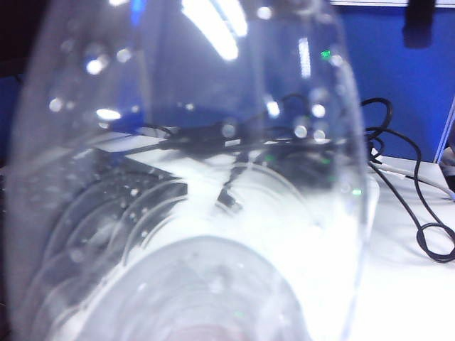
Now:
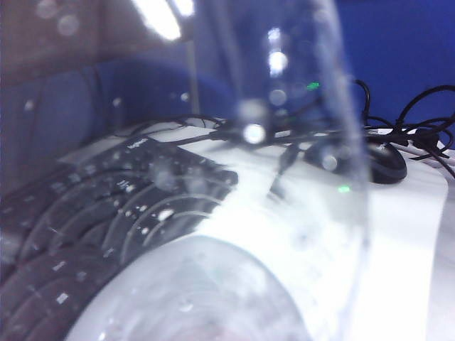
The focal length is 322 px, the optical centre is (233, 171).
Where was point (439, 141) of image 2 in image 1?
[373, 148]
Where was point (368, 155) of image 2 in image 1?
[308, 163]
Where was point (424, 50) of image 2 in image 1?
[357, 66]
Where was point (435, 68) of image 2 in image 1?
[368, 82]
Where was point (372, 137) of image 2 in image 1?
[311, 146]
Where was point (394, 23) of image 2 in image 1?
[330, 41]
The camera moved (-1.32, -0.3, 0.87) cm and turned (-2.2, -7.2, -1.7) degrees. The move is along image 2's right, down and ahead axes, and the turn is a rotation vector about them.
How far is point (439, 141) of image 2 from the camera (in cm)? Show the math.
In image 1: (373, 148)
Lens distortion: small
Corrected for the turn = (373, 148) rotated by (2.2, 7.2, 1.7) degrees = (426, 139)
Shift in x = 426 - 439 = -13 px
Pixels from centre = 426 - 233 = 193 px
Depth = (focal length * move right - pixels from centre * move ahead) / shift = (322 * (-1.32) - 193 * 0.87) / (-13) = (-425.04 - 167.91) / (-13) = -592.95 / (-13) = 45.6 cm
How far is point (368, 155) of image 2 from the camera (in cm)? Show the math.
In image 1: (308, 163)
Lens distortion: small
Corrected for the turn = (308, 163) rotated by (2.2, 7.2, 1.7) degrees = (353, 153)
Shift in x = 353 - 368 = -15 px
Pixels from centre = 353 - 233 = 120 px
Depth = (focal length * move right - pixels from centre * move ahead) / shift = (322 * (-1.32) - 120 * 0.87) / (-15) = (-425.04 - 104.4) / (-15) = -529.44 / (-15) = 35.3 cm
